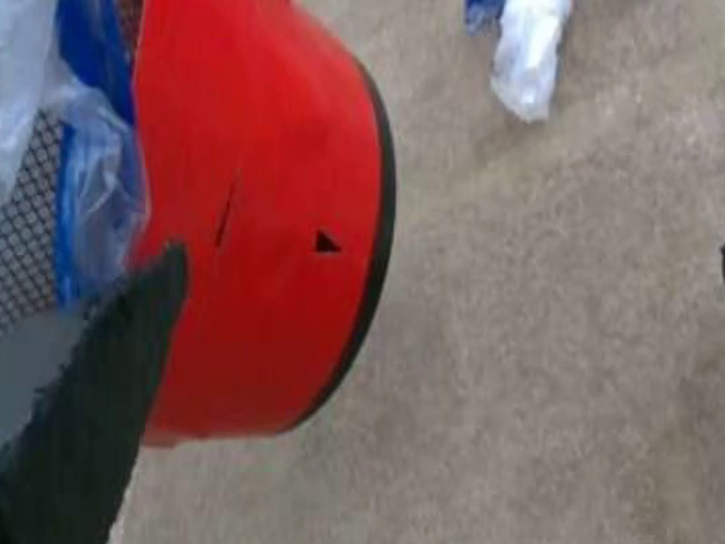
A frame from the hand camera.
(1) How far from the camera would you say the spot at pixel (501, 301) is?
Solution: Measured from the camera, the spot at pixel (501, 301) is 458 millimeters away.
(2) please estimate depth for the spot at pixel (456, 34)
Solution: As far as I can tell, the spot at pixel (456, 34) is 642 millimeters from the camera.
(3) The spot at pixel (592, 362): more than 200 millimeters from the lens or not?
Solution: yes
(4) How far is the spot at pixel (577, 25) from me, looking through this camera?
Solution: The estimated depth of the spot at pixel (577, 25) from the camera is 563 millimeters.
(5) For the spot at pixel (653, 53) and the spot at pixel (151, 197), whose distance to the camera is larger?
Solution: In this photo, of the spot at pixel (653, 53) and the spot at pixel (151, 197), the more distant one is the spot at pixel (653, 53).
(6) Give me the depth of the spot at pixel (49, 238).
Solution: From the viewpoint of this photo, the spot at pixel (49, 238) is 178 millimeters away.
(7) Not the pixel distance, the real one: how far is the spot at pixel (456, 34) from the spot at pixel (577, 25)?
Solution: Going straight from the spot at pixel (456, 34) to the spot at pixel (577, 25) covers 124 millimeters.
